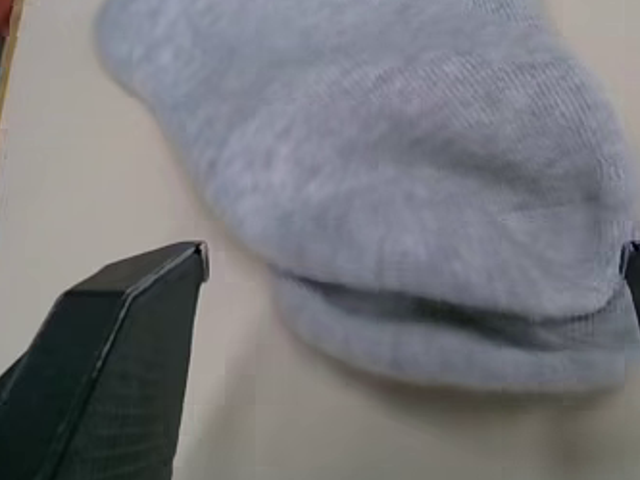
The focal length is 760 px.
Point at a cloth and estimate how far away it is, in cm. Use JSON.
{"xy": [483, 265], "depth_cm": 12.8}
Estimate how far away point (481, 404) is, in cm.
13.3
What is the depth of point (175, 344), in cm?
9.0
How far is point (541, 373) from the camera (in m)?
0.125
